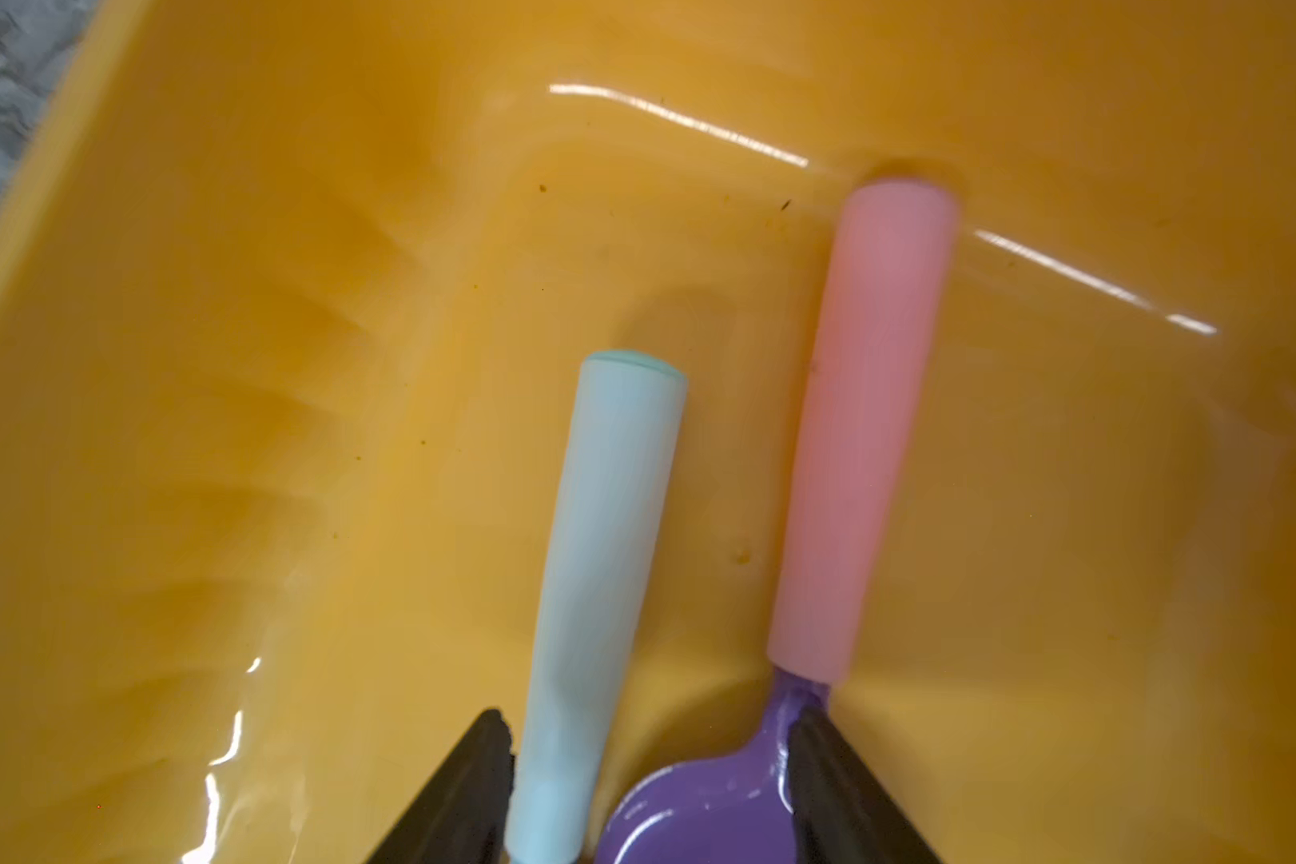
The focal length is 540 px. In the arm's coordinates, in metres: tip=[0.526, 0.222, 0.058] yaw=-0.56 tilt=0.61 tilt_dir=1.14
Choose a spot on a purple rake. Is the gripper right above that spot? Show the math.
Purple rake: at (856, 461)
Where the gripper would land: (669, 687)
Offset right in the image ≈ 0.040 m
Offset up in the image ≈ 0.047 m
Image right, in the arm's axes = (cos(yaw), sin(yaw)) = (cos(-0.56), sin(-0.56)) = (0.847, -0.531)
Image up, in the arm's axes = (-sin(yaw), cos(yaw)) = (0.531, 0.847)
Move = offset right × image right + offset up × image up = 0.040 × (0.847, -0.531) + 0.047 × (0.531, 0.847) = (0.059, 0.019) m
New position = tip + move = (0.526, 0.222) + (0.059, 0.019) = (0.585, 0.241) m
Length of the move = √(0.059² + 0.019²) = 0.062 m
Lined up (within 0.02 m)? 0.062 ≥ 0.02, so no
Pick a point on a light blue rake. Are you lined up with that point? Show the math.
Light blue rake: at (608, 586)
Where the gripper would land: (669, 687)
Offset right in the image ≈ -0.010 m
Offset up in the image ≈ 0.024 m
Image right, in the arm's axes = (cos(yaw), sin(yaw)) = (cos(-0.56), sin(-0.56)) = (0.847, -0.531)
Image up, in the arm's axes = (-sin(yaw), cos(yaw)) = (0.531, 0.847)
Move = offset right × image right + offset up × image up = -0.010 × (0.847, -0.531) + 0.024 × (0.531, 0.847) = (0.004, 0.026) m
New position = tip + move = (0.526, 0.222) + (0.004, 0.026) = (0.530, 0.248) m
Length of the move = √(0.004² + 0.026²) = 0.026 m
Lined up (within 0.02 m)? 0.026 ≥ 0.02, so no
